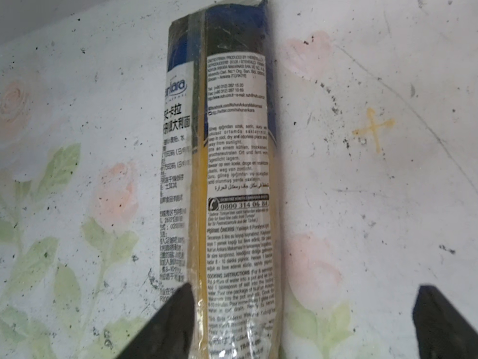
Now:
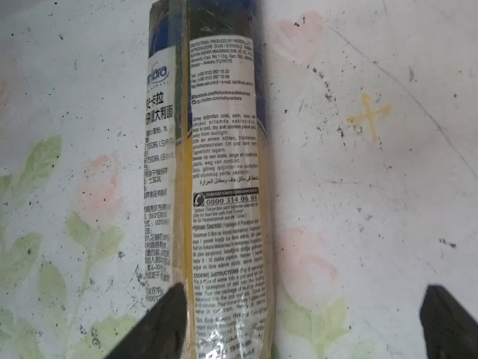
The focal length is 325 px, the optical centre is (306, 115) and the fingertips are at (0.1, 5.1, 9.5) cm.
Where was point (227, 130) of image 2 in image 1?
[240, 140]
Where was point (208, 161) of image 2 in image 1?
[223, 168]
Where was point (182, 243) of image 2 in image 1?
[196, 245]
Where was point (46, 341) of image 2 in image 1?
[59, 343]
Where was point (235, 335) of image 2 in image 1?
[246, 334]
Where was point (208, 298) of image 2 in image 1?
[220, 297]
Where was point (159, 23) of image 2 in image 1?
[178, 40]
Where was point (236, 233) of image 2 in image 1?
[247, 236]
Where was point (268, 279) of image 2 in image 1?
[276, 281]
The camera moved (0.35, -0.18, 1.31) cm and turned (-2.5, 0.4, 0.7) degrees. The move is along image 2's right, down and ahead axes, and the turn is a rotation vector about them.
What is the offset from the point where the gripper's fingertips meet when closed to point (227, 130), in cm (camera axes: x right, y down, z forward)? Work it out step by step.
Match in image 1: (240, 140)
Lens distortion: small
Corrected for the turn = (240, 140) rotated by (2.5, -0.4, -0.7) degrees = (238, 127)
Shift in x = 238 - 227 = 11 px
Pixels from centre = 238 - 306 = -68 px
Depth = (focal length × move right - pixels from centre × move ahead) / shift = (325 × 0.35 - (-68) × 1.31) / 11 = (113.75 - (-89.08)) / 11 = 202.83 / 11 = 18.4 cm
Right of the camera = (x - centre x) × depth / focal length = (227 - 306) × 18.4 / 325 = -4.5 cm
Down from the camera = (y - centre y) × depth / focal length = (130 - 115) × 18.4 / 325 = 0.8 cm
Offset = (right, down, depth) - fingertips = (-4.5, 0.8, 18.4) - (0.1, 5.1, 9.5) = (-4.6, -4.3, 8.9) cm
Between the fingers? no
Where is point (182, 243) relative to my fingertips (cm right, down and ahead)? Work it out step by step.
Match in image 1: (196, 245)
Lens distortion: small
Corrected for the turn = (196, 245) rotated by (2.5, -0.4, -0.7) degrees = (197, 230)
Shift in x = 197 - 182 = 15 px
Pixels from centre = 197 - 306 = -109 px
Depth = (focal length × move right - pixels from centre × move ahead) / shift = (325 × 0.35 - (-109) × 1.31) / 15 = (113.75 - (-142.79)) / 15 = 256.54 / 15 = 17.1 cm
Right of the camera ≈ -6.6 cm
Down from the camera ≈ 6.3 cm
Offset = (right, down, depth) - fingertips = (-6.6, 6.3, 17.1) - (0.1, 5.1, 9.5) = (-6.7, 1.2, 7.6) cm
Between the fingers? no
